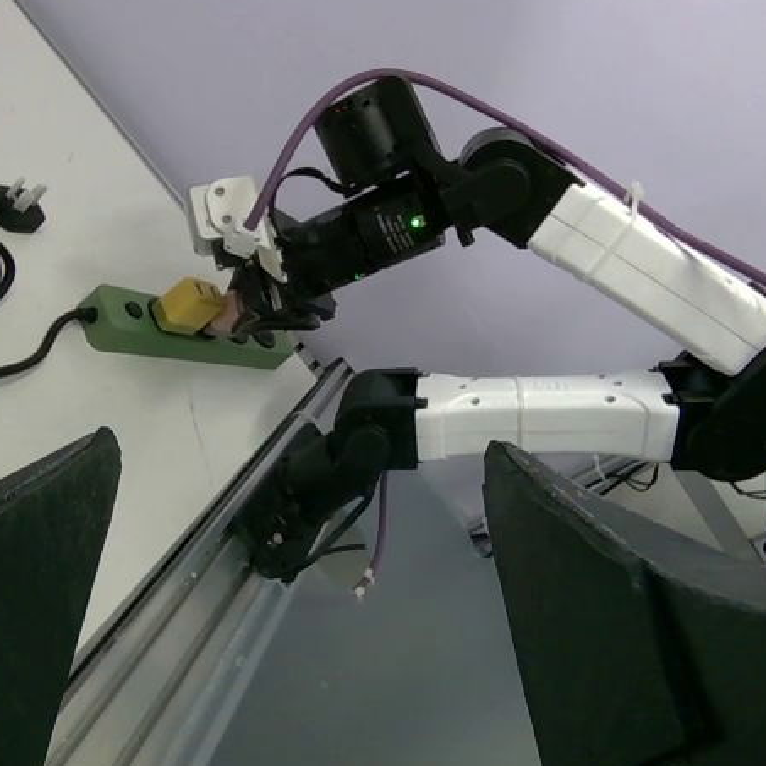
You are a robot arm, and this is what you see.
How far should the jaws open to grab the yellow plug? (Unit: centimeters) 5.7
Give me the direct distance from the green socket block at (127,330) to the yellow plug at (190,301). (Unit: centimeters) 5.4
